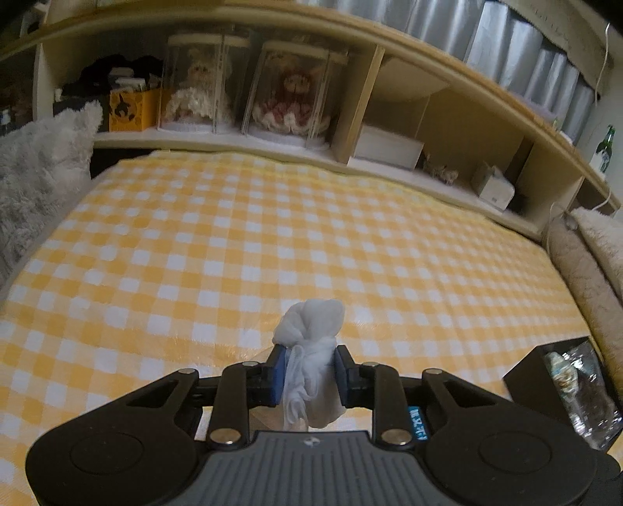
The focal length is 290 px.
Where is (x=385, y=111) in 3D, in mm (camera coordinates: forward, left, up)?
(638, -192, 447)

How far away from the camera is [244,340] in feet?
0.78

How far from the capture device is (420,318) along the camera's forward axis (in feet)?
1.05

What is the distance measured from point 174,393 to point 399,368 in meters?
0.24

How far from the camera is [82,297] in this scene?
0.658ft

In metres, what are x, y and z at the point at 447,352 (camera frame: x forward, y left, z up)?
(0.299, -0.156, -0.078)

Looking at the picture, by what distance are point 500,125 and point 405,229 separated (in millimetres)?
631

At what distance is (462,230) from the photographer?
20.36 inches

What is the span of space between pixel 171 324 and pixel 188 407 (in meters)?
0.17

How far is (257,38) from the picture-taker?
16.01 inches

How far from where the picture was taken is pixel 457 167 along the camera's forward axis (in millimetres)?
759

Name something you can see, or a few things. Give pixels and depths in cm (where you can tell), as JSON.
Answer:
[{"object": "fluffy white cushion", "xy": [39, 175]}, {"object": "black box", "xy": [545, 375], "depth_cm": 23.5}, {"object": "shelf", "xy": [233, 140], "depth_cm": 49.5}, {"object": "yellow checked bedspread", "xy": [272, 233], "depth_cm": 34.6}]

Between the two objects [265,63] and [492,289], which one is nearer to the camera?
[492,289]

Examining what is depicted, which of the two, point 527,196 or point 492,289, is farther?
point 527,196

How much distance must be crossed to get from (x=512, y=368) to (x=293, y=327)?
0.31m

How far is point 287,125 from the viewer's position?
0.51 meters

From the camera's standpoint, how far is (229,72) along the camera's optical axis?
460 millimetres
